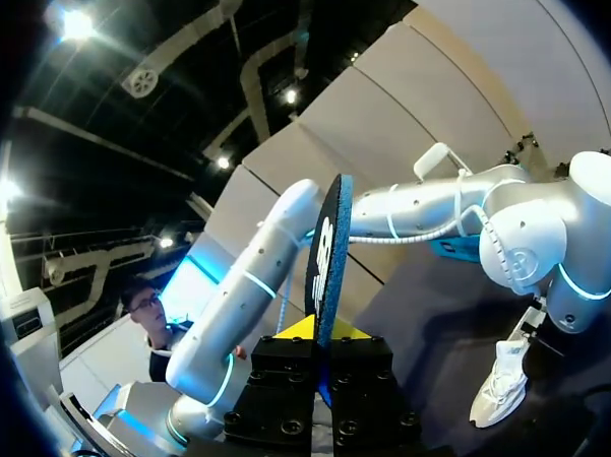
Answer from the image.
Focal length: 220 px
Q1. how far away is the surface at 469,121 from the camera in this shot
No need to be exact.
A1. 148 centimeters.

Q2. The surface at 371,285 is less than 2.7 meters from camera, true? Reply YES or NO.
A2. YES.

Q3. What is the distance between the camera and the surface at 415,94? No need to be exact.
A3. 157 centimeters.

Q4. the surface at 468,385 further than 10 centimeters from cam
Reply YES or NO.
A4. YES.

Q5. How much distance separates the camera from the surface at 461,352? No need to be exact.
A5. 37 centimeters.

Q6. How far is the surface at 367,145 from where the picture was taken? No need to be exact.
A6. 185 centimeters.

